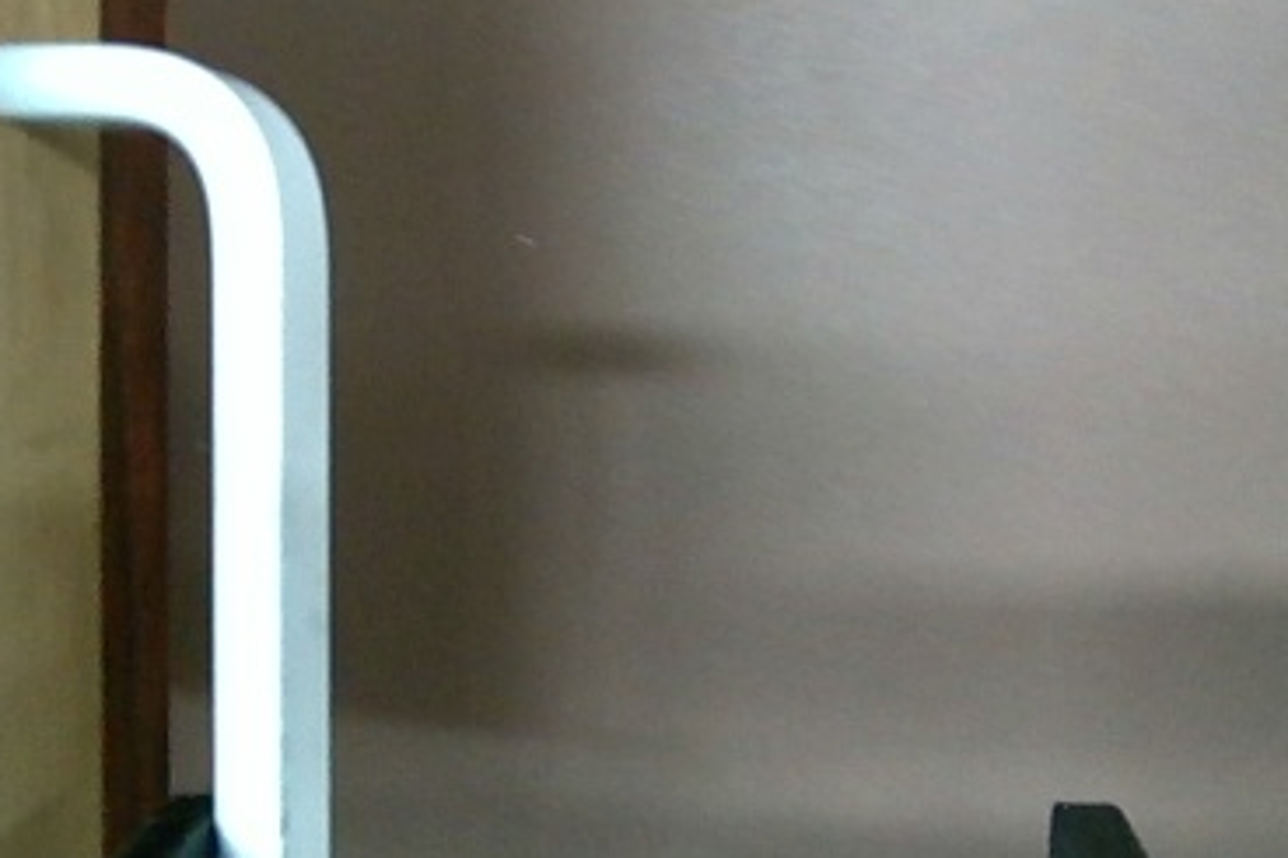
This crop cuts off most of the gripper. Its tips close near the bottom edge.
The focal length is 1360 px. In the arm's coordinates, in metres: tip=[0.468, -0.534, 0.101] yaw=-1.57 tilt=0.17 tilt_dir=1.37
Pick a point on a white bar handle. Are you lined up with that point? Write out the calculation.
White bar handle: pixel (243, 145)
Spot straight below the gripper: (782, 597)
Offset right in the picture ~ -0.034 m
Offset up in the picture ~ 0.082 m
Picture right, in the arm's axes = (cos(yaw), sin(yaw)) = (cos(-1.57), sin(-1.57)) = (0.001, -1.000)
Picture up, in the arm's axes = (-sin(yaw), cos(yaw)) = (1.000, 0.001)
Move = offset right * picture right + offset up * picture up = -0.034 * (0.001, -1.000) + 0.082 * (1.000, 0.001) = (0.082, 0.034) m
New position = tip + move = (0.468, -0.534) + (0.082, 0.034) = (0.550, -0.500) m
Length of the move = sqrt(0.082**2 + 0.034**2) = 0.089 m
Lined up (within 0.02 m)? 0.089 >= 0.02, so no
